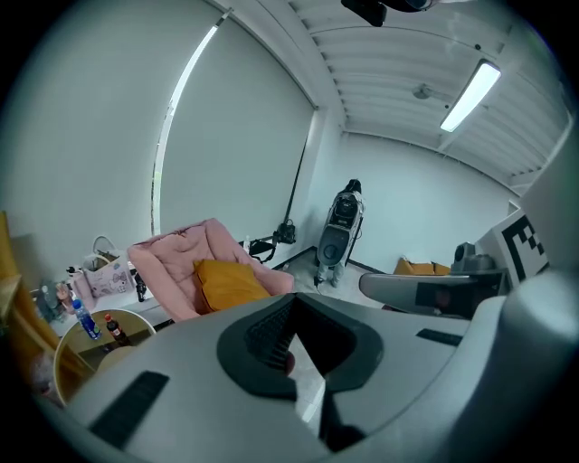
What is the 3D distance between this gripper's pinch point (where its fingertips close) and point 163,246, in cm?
64.6

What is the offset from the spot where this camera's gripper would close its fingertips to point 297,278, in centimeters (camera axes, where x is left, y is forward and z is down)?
(-8.8, 171.4, 66.2)

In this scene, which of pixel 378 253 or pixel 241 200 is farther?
pixel 378 253

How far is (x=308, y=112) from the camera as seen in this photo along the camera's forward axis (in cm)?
155.9

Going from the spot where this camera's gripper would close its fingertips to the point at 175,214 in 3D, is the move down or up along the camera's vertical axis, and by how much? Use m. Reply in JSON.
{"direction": "up", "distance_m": 0.141}

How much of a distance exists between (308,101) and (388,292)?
2268mm

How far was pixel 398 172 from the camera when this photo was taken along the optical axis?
1.93 metres

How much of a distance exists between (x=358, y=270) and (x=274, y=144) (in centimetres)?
252.1

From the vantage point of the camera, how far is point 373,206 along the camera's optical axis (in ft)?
7.38

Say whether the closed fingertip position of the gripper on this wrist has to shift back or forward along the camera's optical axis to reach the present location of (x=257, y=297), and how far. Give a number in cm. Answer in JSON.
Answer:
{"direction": "forward", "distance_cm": 49.8}

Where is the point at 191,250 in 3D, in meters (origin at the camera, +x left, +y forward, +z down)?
(0.512, 0.611, 0.116)

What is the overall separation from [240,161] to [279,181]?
0.63m

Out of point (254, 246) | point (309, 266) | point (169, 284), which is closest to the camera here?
point (169, 284)

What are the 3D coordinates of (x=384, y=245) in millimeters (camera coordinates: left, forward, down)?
(-1759, 2231, 334)

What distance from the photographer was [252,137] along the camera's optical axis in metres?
1.07

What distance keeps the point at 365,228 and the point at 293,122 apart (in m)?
2.12

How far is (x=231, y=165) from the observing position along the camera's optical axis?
1012mm

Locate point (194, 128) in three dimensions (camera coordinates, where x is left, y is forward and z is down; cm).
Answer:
(62.1, 65.5, -63.9)

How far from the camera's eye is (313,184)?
76.99 inches

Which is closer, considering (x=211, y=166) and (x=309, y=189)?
(x=211, y=166)

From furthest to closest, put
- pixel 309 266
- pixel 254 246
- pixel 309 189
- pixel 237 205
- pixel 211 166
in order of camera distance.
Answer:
1. pixel 309 266
2. pixel 309 189
3. pixel 254 246
4. pixel 237 205
5. pixel 211 166

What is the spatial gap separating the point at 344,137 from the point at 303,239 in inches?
83.92

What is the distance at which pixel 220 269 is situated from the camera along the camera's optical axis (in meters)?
0.64

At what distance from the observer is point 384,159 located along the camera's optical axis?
200.6cm

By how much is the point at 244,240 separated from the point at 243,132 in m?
1.06

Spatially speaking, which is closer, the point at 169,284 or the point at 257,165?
the point at 169,284

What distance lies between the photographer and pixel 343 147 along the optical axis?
233.7cm
